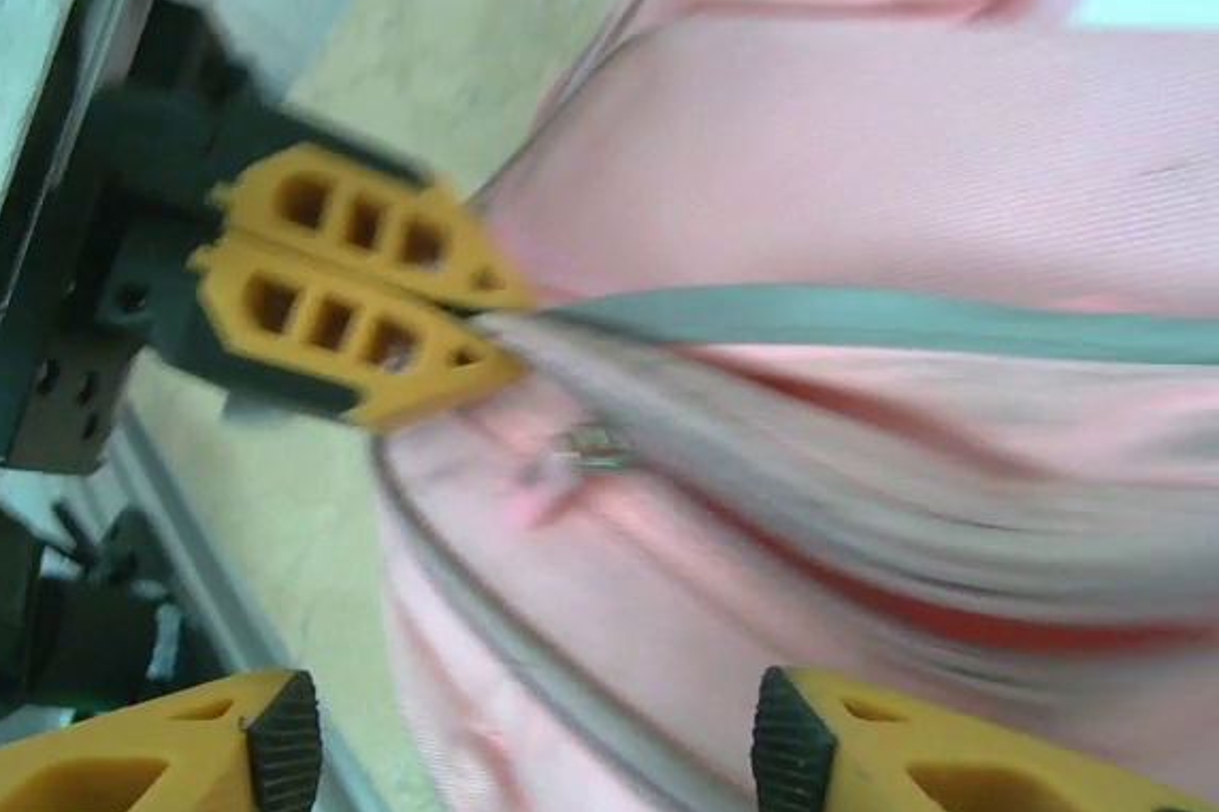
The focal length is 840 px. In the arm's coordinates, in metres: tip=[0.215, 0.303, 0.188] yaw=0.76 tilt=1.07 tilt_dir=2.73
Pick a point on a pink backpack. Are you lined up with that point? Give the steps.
Pink backpack: pixel (879, 133)
Where the gripper would land, going straight down: (816, 772)
Offset right in the picture: about 0.040 m
Offset up in the picture: about 0.142 m
Picture right, in the arm's axes = (cos(yaw), sin(yaw)) = (cos(0.76), sin(0.76)) = (0.725, 0.689)
Picture up, in the arm's axes = (-sin(yaw), cos(yaw)) = (-0.689, 0.725)
Move = offset right * picture right + offset up * picture up = 0.040 * (0.725, 0.689) + 0.142 * (-0.689, 0.725) = (-0.069, 0.131) m
Target = tip + move = (0.215, 0.303) + (-0.069, 0.131) = (0.146, 0.434) m
Distance to move = sqrt((-0.069)^2 + 0.131^2) = 0.148 m
Lined up (within 0.02 m)? 0.148 >= 0.02, so no
